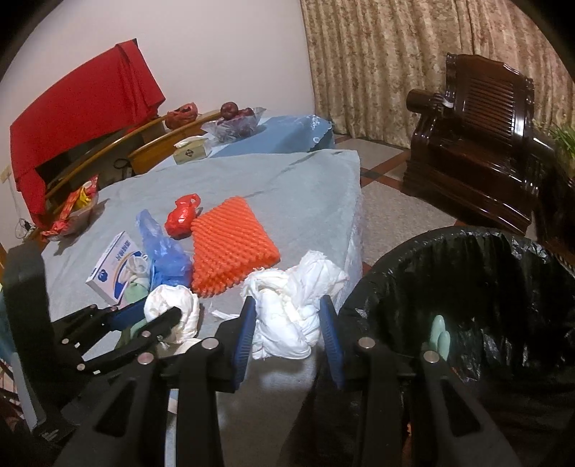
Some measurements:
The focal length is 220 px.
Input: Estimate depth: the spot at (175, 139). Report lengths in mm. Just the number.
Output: 1181
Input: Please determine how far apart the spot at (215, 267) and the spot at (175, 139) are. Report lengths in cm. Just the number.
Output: 135.8
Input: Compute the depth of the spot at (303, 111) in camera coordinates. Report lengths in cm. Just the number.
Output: 215.8
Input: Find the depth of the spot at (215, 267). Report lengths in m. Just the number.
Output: 0.224
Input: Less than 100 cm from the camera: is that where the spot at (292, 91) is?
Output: nope
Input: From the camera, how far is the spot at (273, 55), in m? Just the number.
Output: 1.583
